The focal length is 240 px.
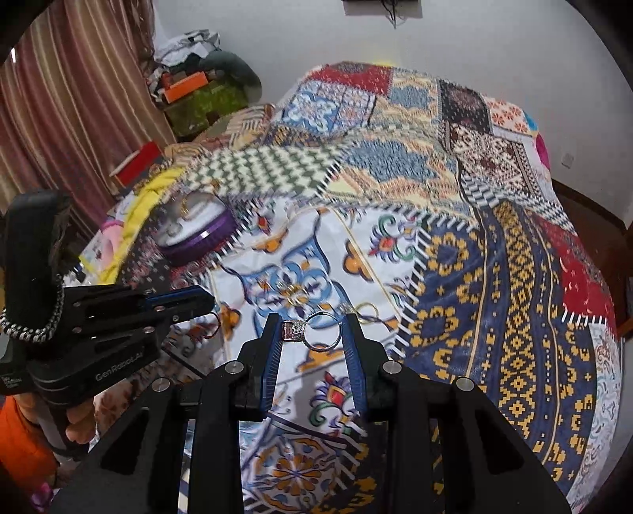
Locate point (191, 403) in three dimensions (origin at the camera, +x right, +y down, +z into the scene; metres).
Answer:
(-0.037, 0.045, 0.062)

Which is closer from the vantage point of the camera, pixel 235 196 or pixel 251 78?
pixel 235 196

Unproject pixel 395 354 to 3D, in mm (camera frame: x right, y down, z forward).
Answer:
(67, 71, 170)

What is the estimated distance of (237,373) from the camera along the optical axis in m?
0.07

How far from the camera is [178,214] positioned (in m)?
0.29

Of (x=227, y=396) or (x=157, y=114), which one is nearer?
(x=227, y=396)

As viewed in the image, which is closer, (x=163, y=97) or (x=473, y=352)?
(x=473, y=352)

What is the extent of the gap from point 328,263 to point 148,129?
1.87 metres

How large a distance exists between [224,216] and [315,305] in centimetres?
14.5

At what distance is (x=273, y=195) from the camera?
275mm

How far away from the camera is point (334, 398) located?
0.16 m

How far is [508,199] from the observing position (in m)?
0.22

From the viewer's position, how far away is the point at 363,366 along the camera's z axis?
81mm

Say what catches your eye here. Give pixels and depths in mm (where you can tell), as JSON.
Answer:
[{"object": "patchwork quilt", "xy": [494, 245], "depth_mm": 171}, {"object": "silver ring", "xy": [316, 330]}]

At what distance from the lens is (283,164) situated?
306 millimetres

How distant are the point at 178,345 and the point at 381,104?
0.65 m

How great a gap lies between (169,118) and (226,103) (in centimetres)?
45.3

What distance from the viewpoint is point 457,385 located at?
2.50 inches
